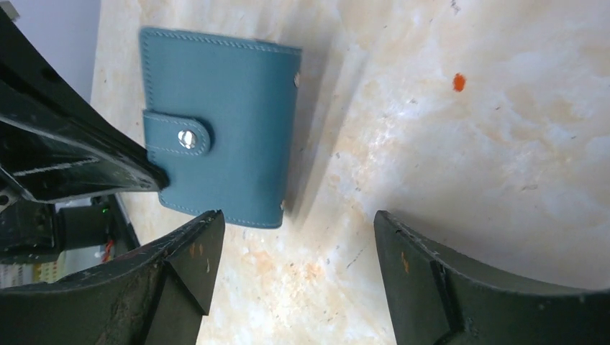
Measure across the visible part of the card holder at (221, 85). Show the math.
Physical size ~ 8.0 cm
Opposite edges: (143, 120), (292, 137)
Size in the image = sqrt((292 - 143)**2 + (137 - 120)**2) = 150 px
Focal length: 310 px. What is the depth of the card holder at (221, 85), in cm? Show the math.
Depth = focal length * physical size / size in the image = 310 * 8.0 / 150 = 16.5 cm
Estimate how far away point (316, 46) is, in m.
0.18
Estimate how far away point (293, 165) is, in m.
0.20
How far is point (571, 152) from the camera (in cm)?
10.2
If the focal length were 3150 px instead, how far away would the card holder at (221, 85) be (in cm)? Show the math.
Depth = focal length * physical size / size in the image = 3150 * 8.0 / 150 = 168.0 cm
